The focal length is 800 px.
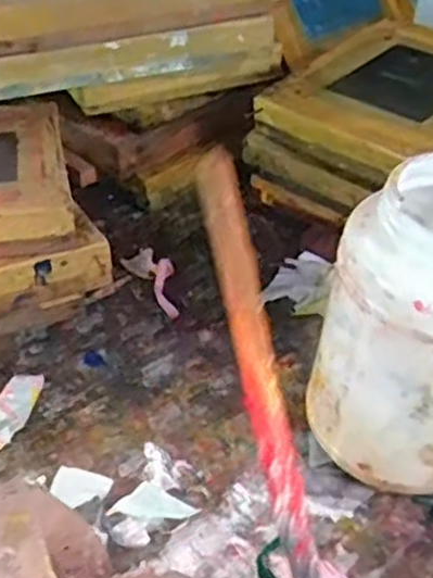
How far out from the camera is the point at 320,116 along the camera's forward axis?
2.706ft

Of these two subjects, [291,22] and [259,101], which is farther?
[291,22]

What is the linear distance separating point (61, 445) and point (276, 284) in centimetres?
29.8

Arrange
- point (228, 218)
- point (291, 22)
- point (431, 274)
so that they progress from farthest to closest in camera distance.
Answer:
point (291, 22) > point (431, 274) > point (228, 218)

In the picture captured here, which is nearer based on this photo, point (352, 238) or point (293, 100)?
point (352, 238)

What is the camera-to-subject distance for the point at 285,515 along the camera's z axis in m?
0.400

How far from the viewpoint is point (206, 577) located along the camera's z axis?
599mm

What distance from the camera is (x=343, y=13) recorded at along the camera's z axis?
3.501 feet

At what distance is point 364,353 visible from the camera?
0.577m

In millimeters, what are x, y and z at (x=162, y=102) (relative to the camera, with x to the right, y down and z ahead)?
(-61, -206, 899)

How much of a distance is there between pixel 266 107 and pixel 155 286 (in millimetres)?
220

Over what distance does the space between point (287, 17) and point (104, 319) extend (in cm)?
49.1

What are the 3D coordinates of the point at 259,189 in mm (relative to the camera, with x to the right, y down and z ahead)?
(47, -108, 887)

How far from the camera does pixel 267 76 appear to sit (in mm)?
914

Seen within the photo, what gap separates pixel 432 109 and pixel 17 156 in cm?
41.7

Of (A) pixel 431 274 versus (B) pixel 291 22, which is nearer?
(A) pixel 431 274

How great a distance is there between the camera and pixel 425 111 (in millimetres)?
835

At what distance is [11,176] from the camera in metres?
0.739

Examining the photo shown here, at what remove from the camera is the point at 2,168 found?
75.1 cm

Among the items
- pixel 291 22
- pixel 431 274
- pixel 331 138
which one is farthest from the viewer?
pixel 291 22

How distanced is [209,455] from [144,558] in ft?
0.367

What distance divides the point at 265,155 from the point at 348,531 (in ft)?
1.350

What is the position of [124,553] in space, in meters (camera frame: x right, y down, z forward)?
(-0.072, 0.206, 0.613)
